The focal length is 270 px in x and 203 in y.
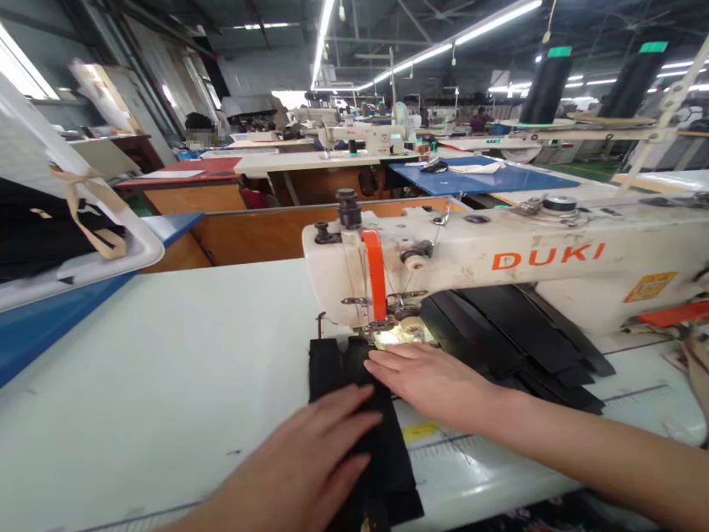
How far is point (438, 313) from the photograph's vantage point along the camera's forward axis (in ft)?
1.248

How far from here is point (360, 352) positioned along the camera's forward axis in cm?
33.8

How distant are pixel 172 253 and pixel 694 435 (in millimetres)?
1207

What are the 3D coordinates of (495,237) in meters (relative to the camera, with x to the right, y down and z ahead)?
(0.114, -0.030, 0.203)

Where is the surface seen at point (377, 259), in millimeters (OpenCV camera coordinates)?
(15, -5, 169)

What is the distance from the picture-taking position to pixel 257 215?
1.038m

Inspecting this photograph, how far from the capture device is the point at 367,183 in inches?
70.58

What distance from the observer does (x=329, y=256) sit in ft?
0.672

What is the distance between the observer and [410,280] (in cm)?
21.8

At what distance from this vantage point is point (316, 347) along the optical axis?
0.344m

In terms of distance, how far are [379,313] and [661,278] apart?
31.2 cm

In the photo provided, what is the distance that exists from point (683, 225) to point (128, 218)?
2.486 feet

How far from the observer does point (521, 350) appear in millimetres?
284

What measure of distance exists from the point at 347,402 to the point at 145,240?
53.6cm

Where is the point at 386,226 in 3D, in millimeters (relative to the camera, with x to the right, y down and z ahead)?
(28, -44, 226)

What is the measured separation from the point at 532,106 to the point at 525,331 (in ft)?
1.601

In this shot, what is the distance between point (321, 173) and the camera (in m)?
2.298
